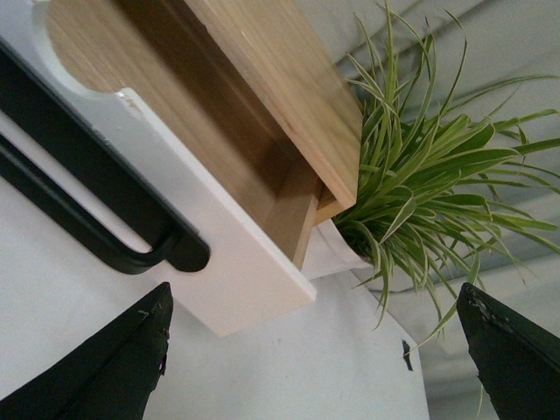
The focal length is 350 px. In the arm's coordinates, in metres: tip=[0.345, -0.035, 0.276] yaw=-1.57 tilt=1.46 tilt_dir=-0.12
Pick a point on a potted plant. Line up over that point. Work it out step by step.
Potted plant: at (453, 229)
Where the gripper would land: below the picture
Error right in the picture ≈ 0.294 m
Error up in the picture ≈ 0.263 m
Picture right, in the arm's axes = (cos(yaw), sin(yaw)) = (cos(-1.57), sin(-1.57)) = (0.001, -1.000)
Picture up, in the arm's axes = (-sin(yaw), cos(yaw)) = (1.000, 0.001)
Move = error right × picture right + error up × picture up = 0.294 × (0.001, -1.000) + 0.263 × (1.000, 0.001) = (0.263, -0.294) m
New position = tip + move = (0.345, -0.035) + (0.263, -0.294) = (0.608, -0.329) m
Length of the move = √(0.263² + (-0.294)²) = 0.394 m
Lined up to begin with (within 0.02 m)? 0.394 ≥ 0.02, so no
